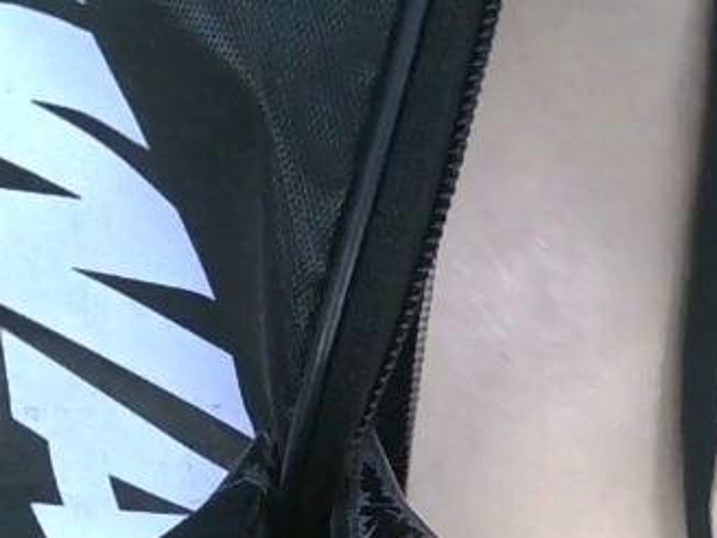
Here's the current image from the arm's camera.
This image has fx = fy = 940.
Give a pixel on the open bag, and its distance along the optical axis in inches.
[92, 84], 8.5 inches

